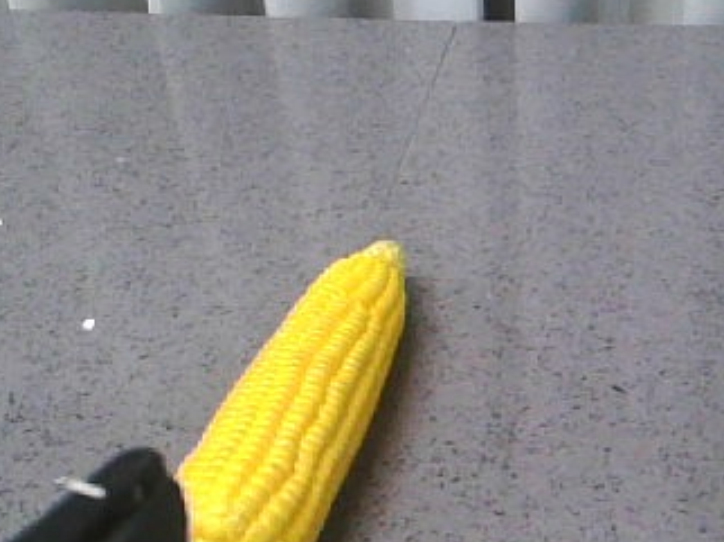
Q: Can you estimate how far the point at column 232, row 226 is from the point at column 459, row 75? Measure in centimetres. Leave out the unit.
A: 19.9
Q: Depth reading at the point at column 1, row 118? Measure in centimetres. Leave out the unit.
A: 68.3
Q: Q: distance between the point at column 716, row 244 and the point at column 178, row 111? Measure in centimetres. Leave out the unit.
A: 33.1
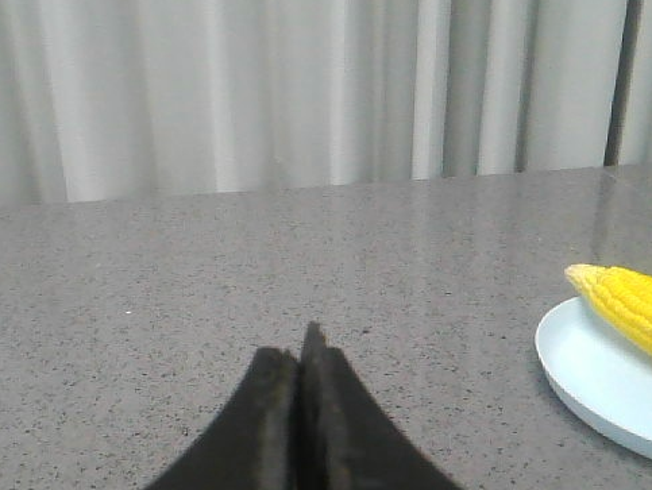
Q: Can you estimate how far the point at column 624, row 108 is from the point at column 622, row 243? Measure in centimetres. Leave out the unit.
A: 28.2
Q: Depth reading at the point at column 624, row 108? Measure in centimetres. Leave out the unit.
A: 83.4
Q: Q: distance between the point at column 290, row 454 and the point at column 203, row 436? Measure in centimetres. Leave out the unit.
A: 1.2
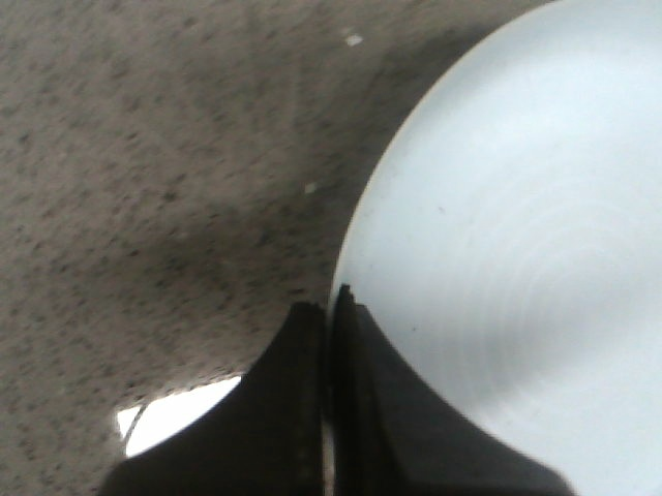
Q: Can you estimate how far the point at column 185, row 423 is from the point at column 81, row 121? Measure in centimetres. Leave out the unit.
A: 11.7
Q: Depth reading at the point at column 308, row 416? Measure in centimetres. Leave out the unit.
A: 7.2
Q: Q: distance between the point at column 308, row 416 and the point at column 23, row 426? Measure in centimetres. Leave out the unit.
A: 15.9
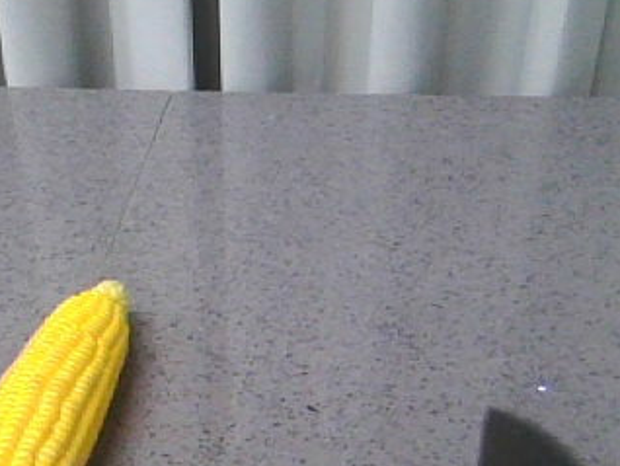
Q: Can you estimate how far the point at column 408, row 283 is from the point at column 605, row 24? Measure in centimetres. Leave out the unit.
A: 32.3
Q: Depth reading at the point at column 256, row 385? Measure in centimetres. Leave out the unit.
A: 45.6
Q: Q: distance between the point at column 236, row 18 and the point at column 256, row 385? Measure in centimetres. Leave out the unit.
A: 37.3
